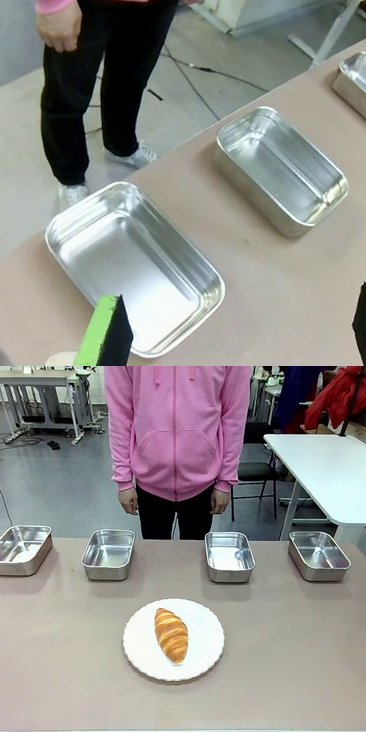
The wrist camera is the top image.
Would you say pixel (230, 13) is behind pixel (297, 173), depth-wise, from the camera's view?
yes
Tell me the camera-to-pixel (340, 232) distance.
0.57m
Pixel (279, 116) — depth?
0.59m
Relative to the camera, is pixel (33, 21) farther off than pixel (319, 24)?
no
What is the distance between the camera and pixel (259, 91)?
2.03m
